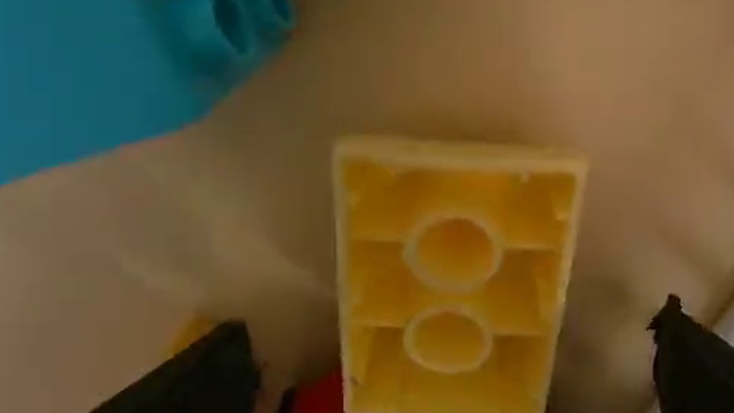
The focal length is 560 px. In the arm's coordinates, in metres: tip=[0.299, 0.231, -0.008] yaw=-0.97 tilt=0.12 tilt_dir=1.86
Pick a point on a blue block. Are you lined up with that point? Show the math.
Blue block: pixel (120, 30)
Going straight down, the gripper lands at: (455, 346)
Gap right in the picture ≈ -0.032 m
Gap up in the picture ≈ 0.058 m
Picture right, in the arm's axes = (cos(yaw), sin(yaw)) = (cos(-0.97), sin(-0.97)) = (0.565, -0.825)
Picture up, in the arm's axes = (-sin(yaw), cos(yaw)) = (0.825, 0.565)
Move = gap right × picture right + gap up × picture up = -0.032 × (0.565, -0.825) + 0.058 × (0.825, 0.565) = (0.030, 0.059) m
Goal = tip + move = (0.299, 0.231) + (0.030, 0.059) = (0.329, 0.290) m
Length of the move = √(0.030² + 0.059²) = 0.066 m
Lined up (within 0.02 m)? 0.066 ≥ 0.02, so no
